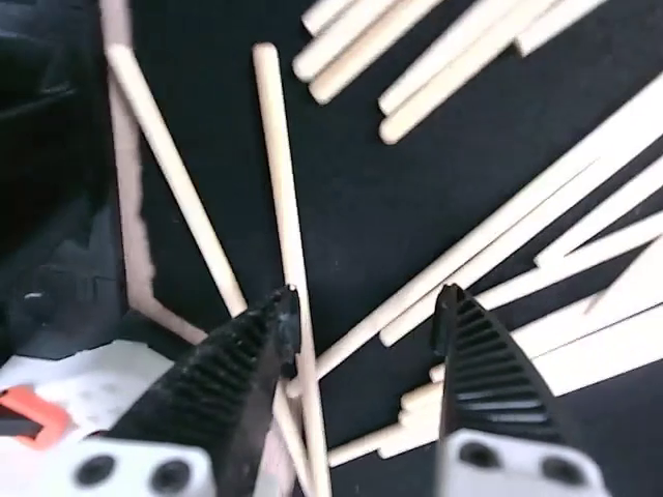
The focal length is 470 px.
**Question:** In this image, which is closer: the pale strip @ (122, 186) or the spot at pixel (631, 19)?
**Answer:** The spot at pixel (631, 19) sits closer.

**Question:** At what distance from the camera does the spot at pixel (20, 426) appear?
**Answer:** The spot at pixel (20, 426) sits about 14.5 cm away.

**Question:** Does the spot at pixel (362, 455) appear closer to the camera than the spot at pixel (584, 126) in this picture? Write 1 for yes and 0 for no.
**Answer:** 0

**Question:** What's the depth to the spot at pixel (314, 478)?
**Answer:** 18.3 cm or so.

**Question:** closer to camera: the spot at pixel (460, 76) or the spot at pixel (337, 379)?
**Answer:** The spot at pixel (460, 76) sits closer.

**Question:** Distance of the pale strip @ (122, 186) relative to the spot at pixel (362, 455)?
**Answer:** roughly 13.1 cm

